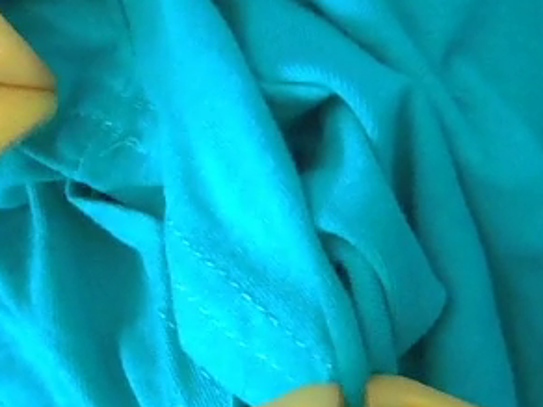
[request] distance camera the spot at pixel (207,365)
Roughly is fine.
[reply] ~10cm
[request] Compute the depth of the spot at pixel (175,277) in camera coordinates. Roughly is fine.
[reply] ~11cm
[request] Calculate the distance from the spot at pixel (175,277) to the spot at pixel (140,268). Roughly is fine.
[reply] ~3cm
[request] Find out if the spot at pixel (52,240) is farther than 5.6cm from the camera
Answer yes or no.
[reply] yes
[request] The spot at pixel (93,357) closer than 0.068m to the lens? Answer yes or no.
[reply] no
